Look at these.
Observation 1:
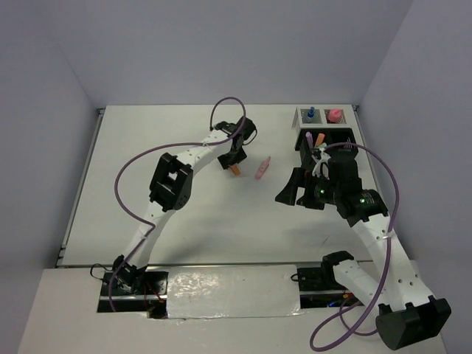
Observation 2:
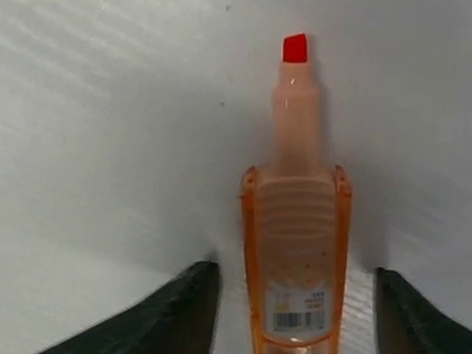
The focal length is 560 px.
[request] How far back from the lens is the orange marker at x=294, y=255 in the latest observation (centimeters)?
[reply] It's roughly 13.5 centimeters from the lens.
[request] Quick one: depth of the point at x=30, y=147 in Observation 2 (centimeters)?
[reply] I'd estimate 14.3 centimeters.
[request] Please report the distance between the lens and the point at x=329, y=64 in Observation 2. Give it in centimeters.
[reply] Roughly 13.1 centimeters from the viewpoint.
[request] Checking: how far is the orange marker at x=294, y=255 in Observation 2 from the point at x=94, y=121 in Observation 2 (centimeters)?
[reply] Roughly 5.7 centimeters in a straight line.
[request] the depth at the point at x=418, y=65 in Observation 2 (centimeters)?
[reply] It's 13.0 centimeters away.
